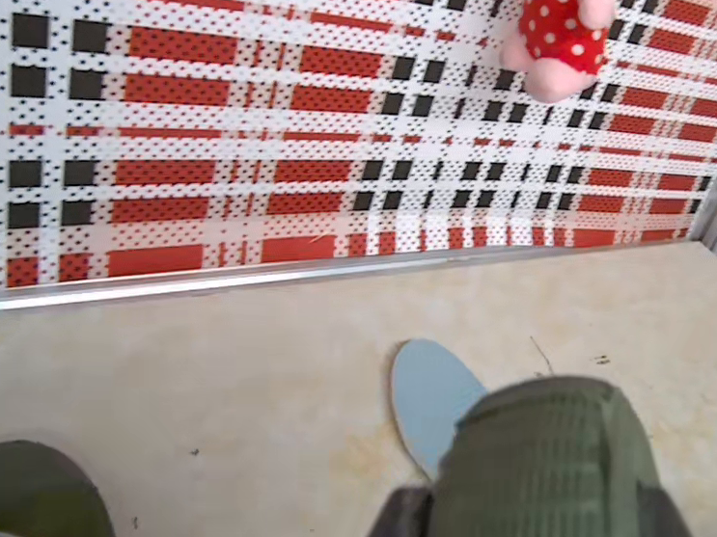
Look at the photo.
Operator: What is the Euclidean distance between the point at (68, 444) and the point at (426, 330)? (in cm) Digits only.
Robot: 25.1
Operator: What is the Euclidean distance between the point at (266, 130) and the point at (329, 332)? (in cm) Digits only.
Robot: 15.8
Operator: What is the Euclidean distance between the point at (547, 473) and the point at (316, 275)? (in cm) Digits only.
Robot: 51.5
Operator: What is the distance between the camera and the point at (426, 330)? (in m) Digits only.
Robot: 0.564
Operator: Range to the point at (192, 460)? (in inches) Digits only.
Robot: 17.5
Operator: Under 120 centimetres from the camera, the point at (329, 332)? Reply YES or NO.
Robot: YES
